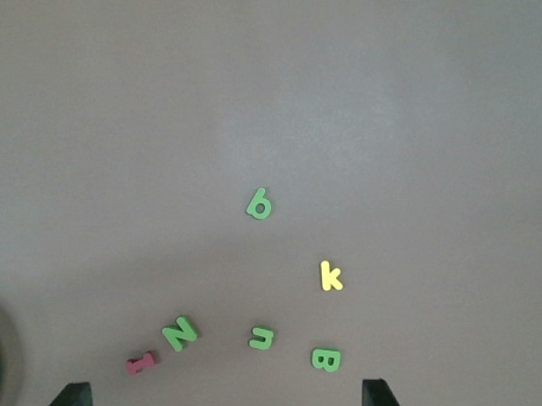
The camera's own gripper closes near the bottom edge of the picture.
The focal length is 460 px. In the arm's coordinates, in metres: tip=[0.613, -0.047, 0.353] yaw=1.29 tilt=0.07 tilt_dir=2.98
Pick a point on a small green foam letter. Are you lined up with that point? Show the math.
Small green foam letter: pixel (186, 332)
Going straight down, the gripper lands at: (248, 259)
Gap right in the picture ≈ -0.072 m
Gap up in the picture ≈ -0.080 m
Picture right, in the arm's axes = (cos(yaw), sin(yaw)) = (cos(1.29), sin(1.29)) = (0.277, 0.961)
Picture up, in the arm's axes = (-sin(yaw), cos(yaw)) = (-0.961, 0.277)
Move = gap right · picture right + gap up · picture up = -0.072 · (0.277, 0.961) + (-0.080) · (-0.961, 0.277) = (0.057, -0.091) m
Target = tip + move = (0.613, -0.047) + (0.057, -0.091) = (0.670, -0.138) m
Distance to move = √(0.057² + (-0.091)²) = 0.107 m
Lined up (within 0.02 m)? 0.107 ≥ 0.02, so no
